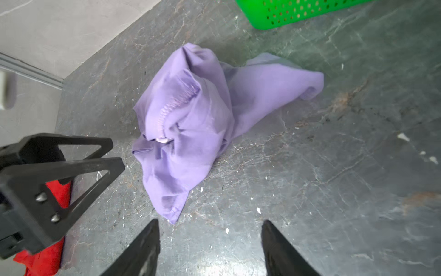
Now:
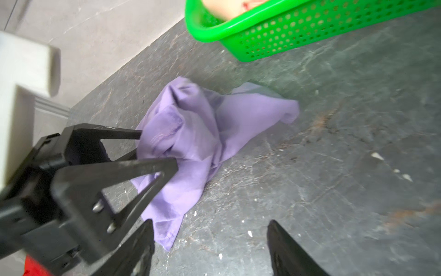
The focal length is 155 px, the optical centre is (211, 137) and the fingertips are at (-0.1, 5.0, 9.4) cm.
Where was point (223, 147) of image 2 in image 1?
[236, 122]
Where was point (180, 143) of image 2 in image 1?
[195, 113]
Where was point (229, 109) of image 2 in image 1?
[244, 82]
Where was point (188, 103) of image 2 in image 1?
[204, 70]
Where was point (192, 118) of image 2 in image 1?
[208, 86]
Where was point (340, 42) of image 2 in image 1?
[374, 10]
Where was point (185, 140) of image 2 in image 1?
[201, 110]
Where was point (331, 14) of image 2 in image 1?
out of view
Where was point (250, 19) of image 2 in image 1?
out of view
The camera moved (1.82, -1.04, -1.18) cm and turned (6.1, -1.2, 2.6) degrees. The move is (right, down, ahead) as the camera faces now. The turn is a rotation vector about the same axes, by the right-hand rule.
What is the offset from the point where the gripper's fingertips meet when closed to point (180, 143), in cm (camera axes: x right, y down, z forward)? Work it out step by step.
In image 1: (195, 113)
Lens distortion: small
Corrected for the turn = (195, 113) rotated by (-6.1, 1.2, -2.6) degrees = (198, 130)
Shift in x = 198 − 180 = 18 px
Pixels from centre = 198 − 211 = -13 px
Depth = (focal length × move right − pixels from centre × move ahead) / shift = (155 × 1.82 − (-13) × (-1.18)) / 18 = (282.1 − 15.34) / 18 = 266.76 / 18 = 14.8 cm
Right of the camera = (x − centre x) × depth / focal length = (180 − 211) × 14.8 / 155 = -3.0 cm
Down from the camera = (y − centre y) × depth / focal length = (143 − 137) × 14.8 / 155 = 0.6 cm
From the fingertips = (right, down, depth) − fingertips = (-3.0, 0.6, 14.8) − (-0.1, 5.0, 9.4) = (-2.9, -4.4, 5.4) cm
Between the fingers? no
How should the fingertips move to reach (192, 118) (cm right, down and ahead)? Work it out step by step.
In image 1: (208, 86)
Lens distortion: small
Corrected for the turn = (208, 86) rotated by (-6.1, 1.2, -2.6) degrees = (209, 104)
Shift in x = 209 − 192 = 17 px
Pixels from centre = 209 − 211 = -2 px
Depth = (focal length × move right − pixels from centre × move ahead) / shift = (155 × 1.82 − (-2) × (-1.18)) / 17 = (282.1 − 2.36) / 17 = 279.74 / 17 = 16.5 cm
Right of the camera = (x − centre x) × depth / focal length = (192 − 211) × 16.5 / 155 = -2.0 cm
Down from the camera = (y − centre y) × depth / focal length = (118 − 137) × 16.5 / 155 = -2.0 cm
From the fingertips = (right, down, depth) − fingertips = (-2.0, -2.0, 16.5) − (-0.1, 5.0, 9.4) = (-1.9, -7.0, 7.1) cm
Between the fingers? no
